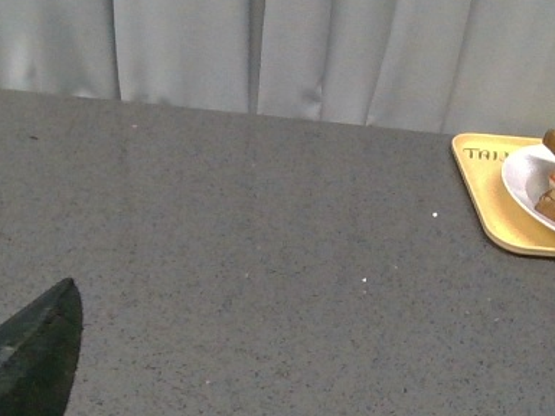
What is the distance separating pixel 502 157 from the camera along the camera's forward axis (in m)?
0.686

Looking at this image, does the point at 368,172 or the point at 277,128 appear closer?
the point at 368,172

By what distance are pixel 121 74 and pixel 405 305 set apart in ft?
1.615

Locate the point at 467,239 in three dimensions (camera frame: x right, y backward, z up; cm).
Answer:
(18.4, -56.0, -3.0)

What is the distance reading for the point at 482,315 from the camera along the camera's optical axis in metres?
0.469

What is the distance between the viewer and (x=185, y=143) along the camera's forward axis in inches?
27.06

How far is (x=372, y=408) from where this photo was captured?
1.267 feet

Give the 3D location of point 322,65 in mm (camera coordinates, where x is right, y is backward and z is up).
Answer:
(55, -716, 178)

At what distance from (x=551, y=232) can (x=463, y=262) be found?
0.107 meters

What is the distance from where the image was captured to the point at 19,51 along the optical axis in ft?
2.512

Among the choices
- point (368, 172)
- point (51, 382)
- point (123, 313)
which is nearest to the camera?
point (51, 382)

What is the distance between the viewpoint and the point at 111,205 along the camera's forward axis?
0.569 meters

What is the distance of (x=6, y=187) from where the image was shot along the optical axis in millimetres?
581

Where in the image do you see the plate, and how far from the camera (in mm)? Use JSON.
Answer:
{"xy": [528, 187], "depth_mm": 597}

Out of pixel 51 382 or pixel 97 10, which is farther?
pixel 97 10

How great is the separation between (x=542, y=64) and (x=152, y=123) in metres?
0.477

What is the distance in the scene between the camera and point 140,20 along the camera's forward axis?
27.84 inches

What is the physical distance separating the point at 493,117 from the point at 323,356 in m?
0.438
